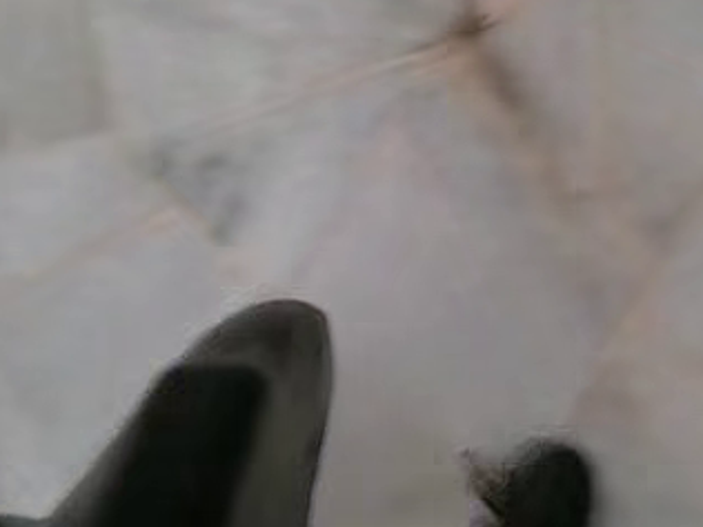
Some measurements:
pixel (666, 190) observed depth (cm) = 63.1
farther from camera (pixel (3, 492) vs pixel (519, 227)) = pixel (3, 492)
true distance pixel (655, 287) to pixel (635, 114) (cm) = 12.6
pixel (583, 352) distance to camera (cm) = 63.9
sensor-to-pixel (655, 287) distance (cm) = 62.9
pixel (635, 114) depth estimate (cm) = 63.9
